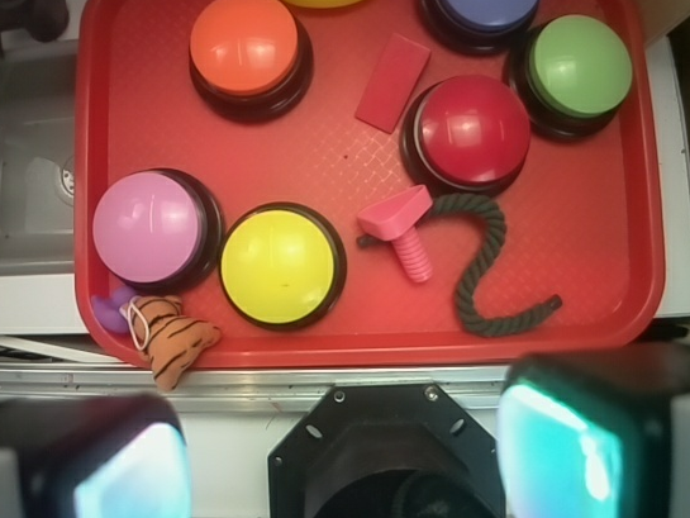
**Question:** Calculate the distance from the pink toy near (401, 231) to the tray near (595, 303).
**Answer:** 0.161 metres.

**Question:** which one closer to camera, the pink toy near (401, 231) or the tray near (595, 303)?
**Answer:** The pink toy.

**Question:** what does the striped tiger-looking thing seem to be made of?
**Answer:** fabric, like a soft toy

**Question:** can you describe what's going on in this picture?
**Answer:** a red tray sits on a counter next to a grey sink, holding several round push buttons in different colours. there's also a dark green rope, a pink plastic bolt, a flat red block and a small striped soft toy. parts of the gripper show along the bottom edge.

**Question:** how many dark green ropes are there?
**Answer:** just one

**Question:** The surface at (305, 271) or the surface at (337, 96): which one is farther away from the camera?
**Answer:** The surface at (337, 96).

